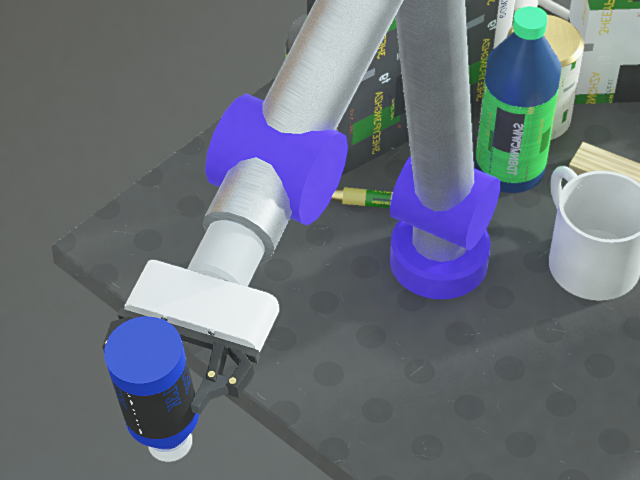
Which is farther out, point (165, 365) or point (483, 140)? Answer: Point (483, 140) is the more distant one.
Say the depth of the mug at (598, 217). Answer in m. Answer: Approximately 1.68 metres.
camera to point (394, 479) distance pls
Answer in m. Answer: Around 1.52 metres.
